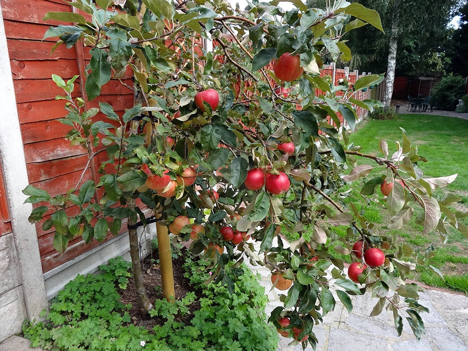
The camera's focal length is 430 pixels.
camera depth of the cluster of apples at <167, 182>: 1.245 m
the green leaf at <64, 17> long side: 0.105 m
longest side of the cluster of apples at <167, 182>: 0.150 m
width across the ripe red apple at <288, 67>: 0.073 m
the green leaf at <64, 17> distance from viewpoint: 1.087 m
